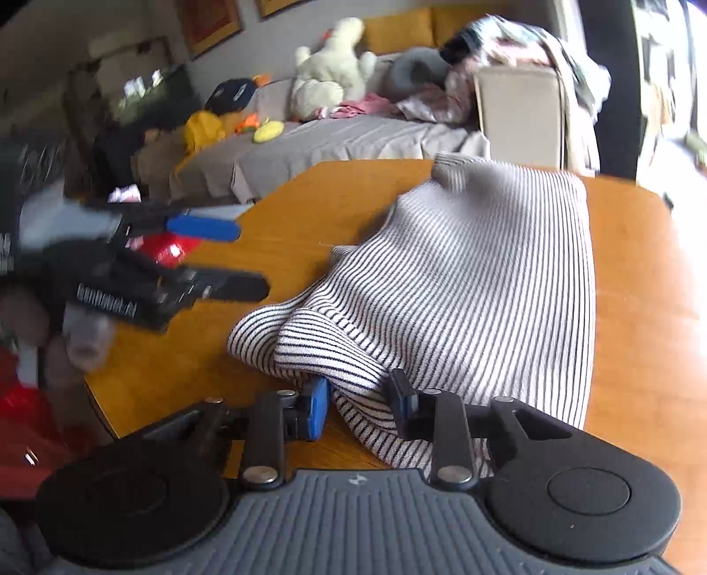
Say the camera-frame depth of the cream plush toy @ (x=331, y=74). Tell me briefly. The depth of the cream plush toy @ (x=331, y=74) is 134.5 cm.
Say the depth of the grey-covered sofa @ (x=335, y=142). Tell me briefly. The depth of the grey-covered sofa @ (x=335, y=142) is 109.0 cm.
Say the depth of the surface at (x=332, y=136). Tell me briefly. The depth of the surface at (x=332, y=136) is 114.6 cm.
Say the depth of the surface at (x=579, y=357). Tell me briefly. The depth of the surface at (x=579, y=357) is 15.6 cm.
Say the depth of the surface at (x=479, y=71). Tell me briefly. The depth of the surface at (x=479, y=71) is 68.9 cm.
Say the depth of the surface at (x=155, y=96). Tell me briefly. The depth of the surface at (x=155, y=96) is 200.7 cm.
